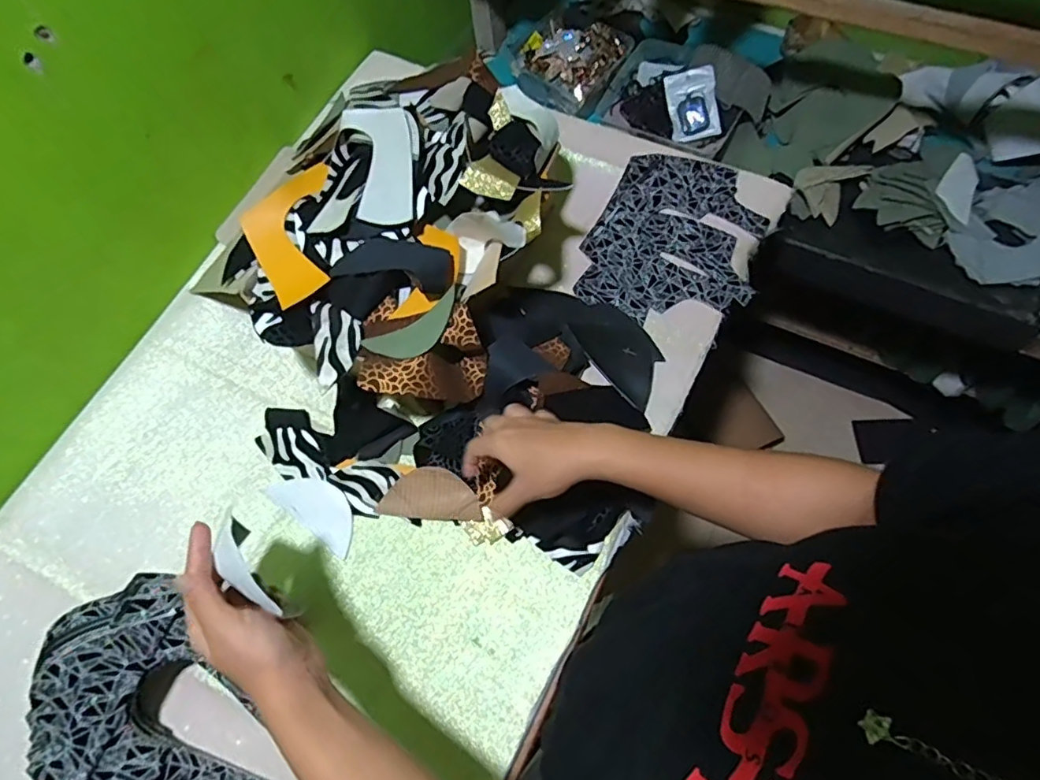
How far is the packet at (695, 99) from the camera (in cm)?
83.7
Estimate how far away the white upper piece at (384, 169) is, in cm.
56.2
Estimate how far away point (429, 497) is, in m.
0.58
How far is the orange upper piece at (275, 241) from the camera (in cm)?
57.9
